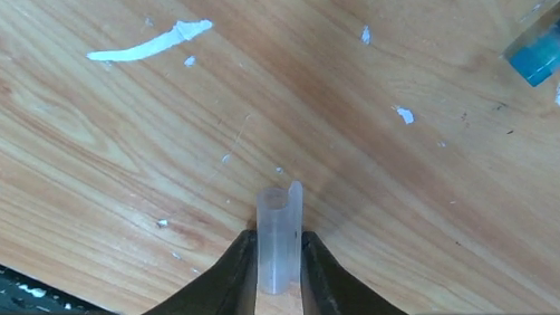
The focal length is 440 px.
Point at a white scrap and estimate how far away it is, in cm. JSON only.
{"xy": [182, 31], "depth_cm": 10.9}
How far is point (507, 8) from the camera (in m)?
0.104
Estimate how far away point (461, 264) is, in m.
0.159
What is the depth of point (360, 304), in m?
0.085
